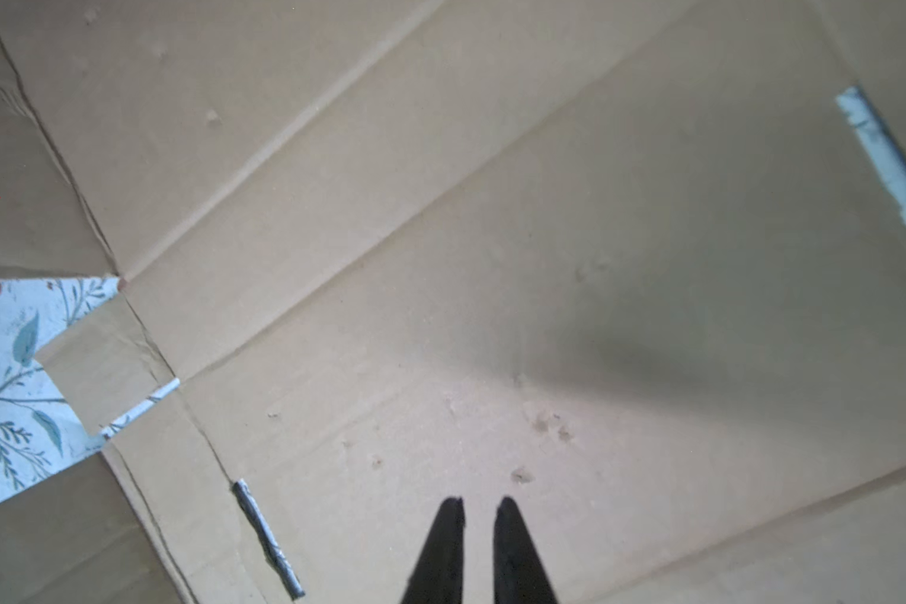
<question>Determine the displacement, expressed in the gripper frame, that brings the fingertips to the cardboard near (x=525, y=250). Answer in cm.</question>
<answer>Right 1.9cm / up 3.3cm / forward 7.8cm</answer>
